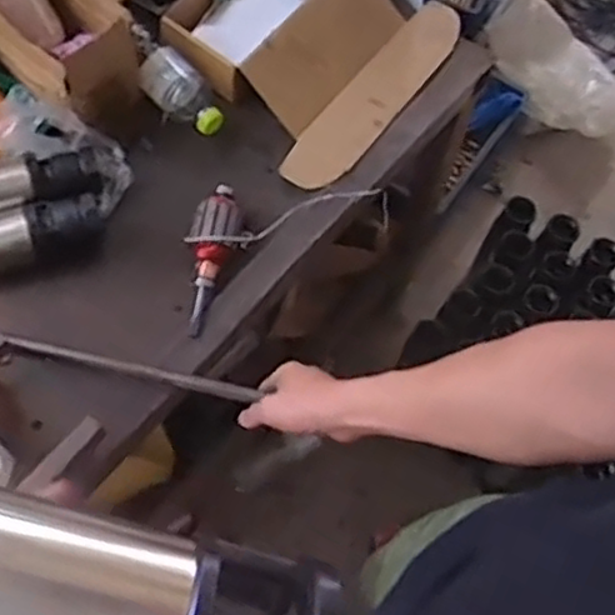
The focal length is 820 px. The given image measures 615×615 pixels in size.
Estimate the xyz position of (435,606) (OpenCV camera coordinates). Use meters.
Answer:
(0.083, 0.193, 0.555)

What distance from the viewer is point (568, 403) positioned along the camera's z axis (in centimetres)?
50.5

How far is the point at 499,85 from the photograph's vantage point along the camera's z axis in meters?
1.857

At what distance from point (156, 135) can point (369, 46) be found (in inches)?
12.44

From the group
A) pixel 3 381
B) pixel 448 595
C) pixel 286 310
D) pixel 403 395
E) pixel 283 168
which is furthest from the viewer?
pixel 286 310

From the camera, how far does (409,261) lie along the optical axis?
1.623 metres

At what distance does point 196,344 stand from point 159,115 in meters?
0.315

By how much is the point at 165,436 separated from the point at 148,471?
0.065 meters

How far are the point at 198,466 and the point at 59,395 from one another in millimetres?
667

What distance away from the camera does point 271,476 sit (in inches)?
60.50

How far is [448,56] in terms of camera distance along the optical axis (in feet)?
3.650

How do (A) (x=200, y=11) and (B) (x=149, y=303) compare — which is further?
(A) (x=200, y=11)

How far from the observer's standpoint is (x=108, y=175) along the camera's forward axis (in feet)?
3.182

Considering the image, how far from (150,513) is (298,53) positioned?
818 millimetres

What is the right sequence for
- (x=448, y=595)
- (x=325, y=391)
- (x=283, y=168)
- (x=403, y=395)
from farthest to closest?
(x=283, y=168), (x=325, y=391), (x=403, y=395), (x=448, y=595)

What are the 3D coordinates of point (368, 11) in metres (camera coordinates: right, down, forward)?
(0.083, -0.403, 1.092)

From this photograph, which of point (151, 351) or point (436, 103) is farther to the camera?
point (436, 103)

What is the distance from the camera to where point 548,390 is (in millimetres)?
513

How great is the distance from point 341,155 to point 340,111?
63 millimetres

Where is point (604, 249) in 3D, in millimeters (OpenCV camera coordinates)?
(520, -103, 1449)

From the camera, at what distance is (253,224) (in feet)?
3.228

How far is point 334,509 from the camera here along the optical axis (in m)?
1.544

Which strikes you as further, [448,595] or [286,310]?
[286,310]
